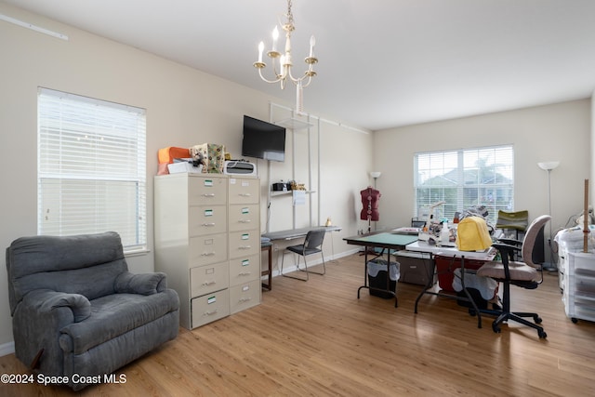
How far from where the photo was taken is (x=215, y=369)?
91.4 inches

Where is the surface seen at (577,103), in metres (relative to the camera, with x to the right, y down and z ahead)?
(4.67, -1.58, 5.07)

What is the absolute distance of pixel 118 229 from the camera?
10.5 ft

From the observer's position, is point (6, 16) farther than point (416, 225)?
No

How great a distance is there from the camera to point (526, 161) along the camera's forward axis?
18.1 feet

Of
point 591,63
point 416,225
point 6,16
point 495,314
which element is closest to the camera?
point 6,16

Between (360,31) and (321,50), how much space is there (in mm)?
523

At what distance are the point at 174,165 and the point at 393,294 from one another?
288 cm

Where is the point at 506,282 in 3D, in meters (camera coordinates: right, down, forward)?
(2.01, 0.80, 2.93)

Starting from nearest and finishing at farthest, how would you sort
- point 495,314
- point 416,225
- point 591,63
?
point 495,314 < point 591,63 < point 416,225

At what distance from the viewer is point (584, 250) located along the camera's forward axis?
3061 mm

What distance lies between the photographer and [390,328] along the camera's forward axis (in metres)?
2.99

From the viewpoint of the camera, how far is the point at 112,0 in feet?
8.08

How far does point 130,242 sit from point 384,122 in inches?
212

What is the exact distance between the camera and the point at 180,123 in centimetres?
368

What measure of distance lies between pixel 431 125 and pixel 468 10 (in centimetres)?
424

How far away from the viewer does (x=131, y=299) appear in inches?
98.0

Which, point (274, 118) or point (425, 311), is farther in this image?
point (274, 118)

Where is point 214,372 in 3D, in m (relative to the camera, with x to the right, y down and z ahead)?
(-0.62, 1.31, 2.29)

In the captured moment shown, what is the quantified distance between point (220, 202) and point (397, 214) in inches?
196

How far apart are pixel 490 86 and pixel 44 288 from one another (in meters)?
5.70

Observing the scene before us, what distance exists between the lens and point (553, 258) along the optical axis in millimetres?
5184

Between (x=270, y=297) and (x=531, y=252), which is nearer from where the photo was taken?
(x=531, y=252)
